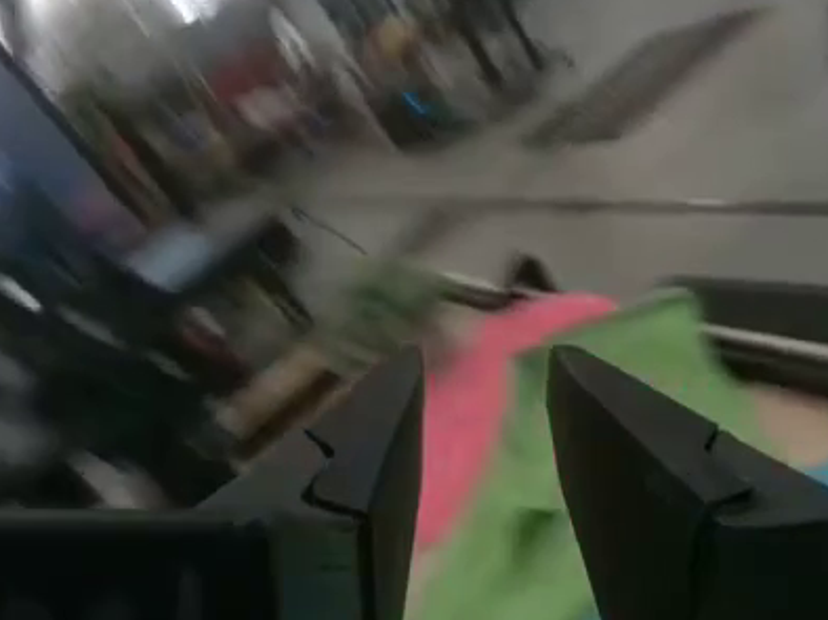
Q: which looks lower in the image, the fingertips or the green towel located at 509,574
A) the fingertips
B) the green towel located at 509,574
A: B) the green towel located at 509,574
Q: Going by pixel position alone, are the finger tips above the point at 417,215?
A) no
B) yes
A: A) no
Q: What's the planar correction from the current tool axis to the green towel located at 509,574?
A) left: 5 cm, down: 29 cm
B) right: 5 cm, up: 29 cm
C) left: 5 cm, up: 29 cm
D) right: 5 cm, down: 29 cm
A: D) right: 5 cm, down: 29 cm
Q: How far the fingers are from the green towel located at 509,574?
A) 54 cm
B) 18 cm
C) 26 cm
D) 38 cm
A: D) 38 cm
